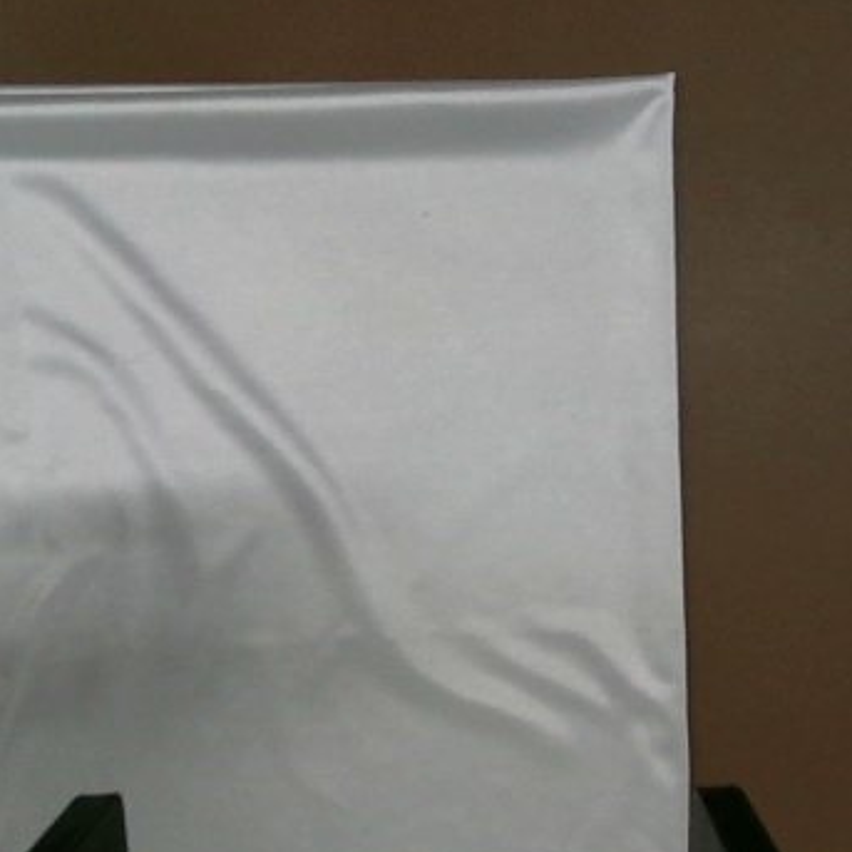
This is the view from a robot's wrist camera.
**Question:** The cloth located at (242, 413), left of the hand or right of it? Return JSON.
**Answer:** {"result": "left"}

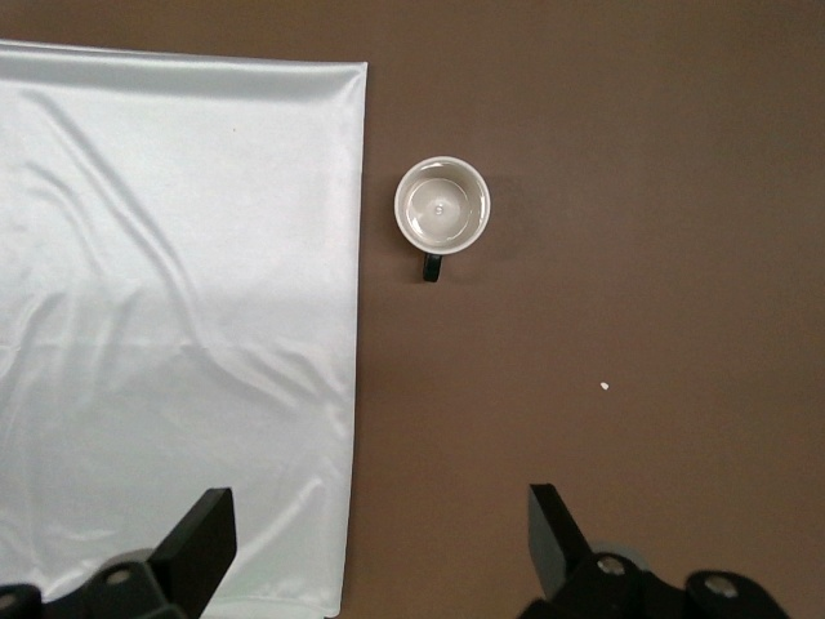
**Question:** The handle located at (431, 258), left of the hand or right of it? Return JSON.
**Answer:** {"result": "right"}

